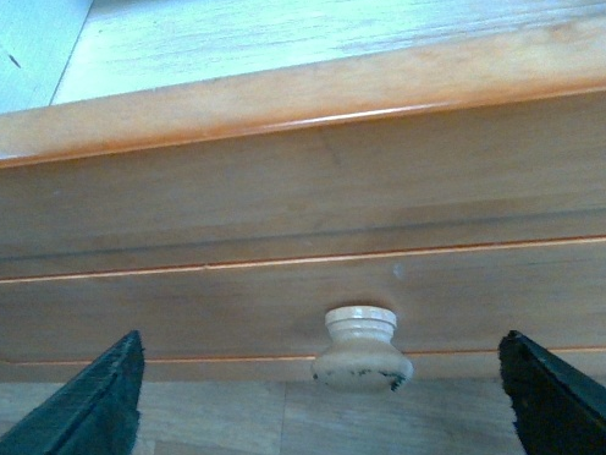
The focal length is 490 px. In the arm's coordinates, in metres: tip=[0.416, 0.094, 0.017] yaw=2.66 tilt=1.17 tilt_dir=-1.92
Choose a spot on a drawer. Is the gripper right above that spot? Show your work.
Drawer: at (136, 124)
Where the gripper would land: (330, 375)
Error right in the picture ≈ -0.019 m
Error up in the picture ≈ 0.021 m
Picture right, in the arm's axes = (cos(yaw), sin(yaw)) = (cos(2.66), sin(2.66)) = (-0.886, 0.463)
Picture up, in the arm's axes = (-sin(yaw), cos(yaw)) = (-0.463, -0.886)
Move = error right × picture right + error up × picture up = -0.019 × (-0.886, 0.463) + 0.021 × (-0.463, -0.886) = (0.007, -0.027) m
Goal = tip + move = (0.416, 0.094) + (0.007, -0.027) = (0.423, 0.067) m
Length of the move = √(0.007² + (-0.027)²) = 0.028 m
Lined up (within 0.02 m)? 0.028 ≥ 0.02, so no
